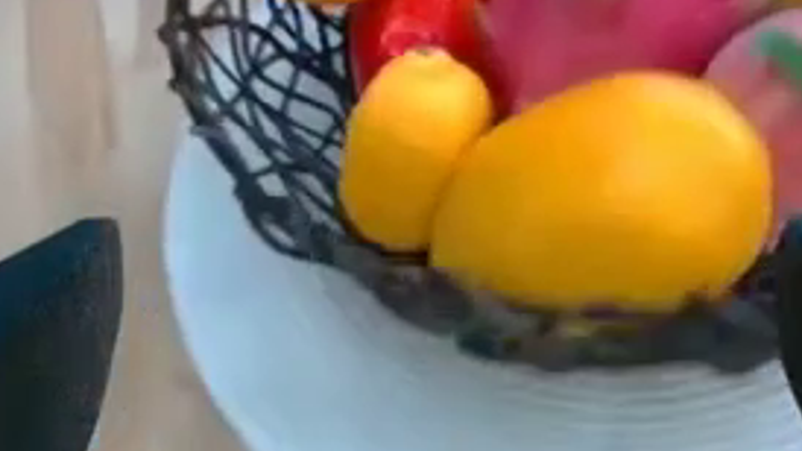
Prompt: If the yellow mango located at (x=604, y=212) were slid straight up to the top edge of the photo, would it still be in the left half?
A) yes
B) no
Response: B)

Prompt: If the hand sits mid-frame, which side of it, right or left, has more room to spare because of the yellow mango?
A) left
B) right
Response: A)

